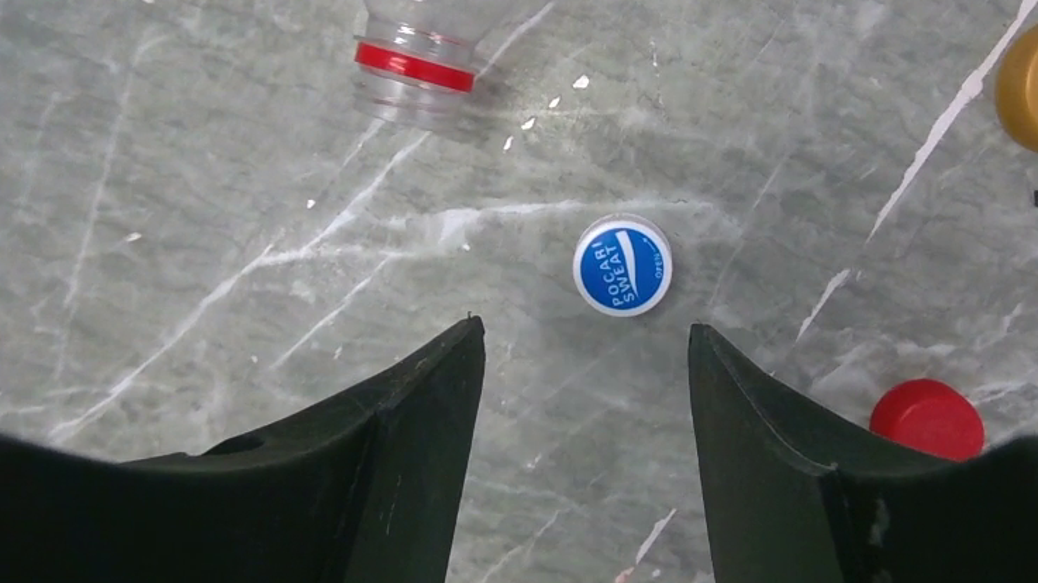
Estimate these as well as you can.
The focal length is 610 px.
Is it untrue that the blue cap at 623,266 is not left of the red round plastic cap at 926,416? Yes
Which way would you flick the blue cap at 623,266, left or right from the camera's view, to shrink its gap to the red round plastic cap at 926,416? Right
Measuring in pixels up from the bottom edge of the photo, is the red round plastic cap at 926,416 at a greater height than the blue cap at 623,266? No
